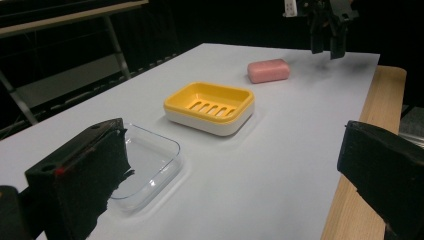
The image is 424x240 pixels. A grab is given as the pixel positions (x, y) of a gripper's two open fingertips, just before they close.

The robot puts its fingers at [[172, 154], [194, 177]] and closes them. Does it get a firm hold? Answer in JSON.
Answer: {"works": false, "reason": "blocked"}

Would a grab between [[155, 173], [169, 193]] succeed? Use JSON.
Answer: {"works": true}

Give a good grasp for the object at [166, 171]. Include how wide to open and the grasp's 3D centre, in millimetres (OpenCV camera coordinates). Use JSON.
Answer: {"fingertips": [[150, 174], [163, 201]], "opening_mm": 46, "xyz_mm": [-62, 76, 244]}

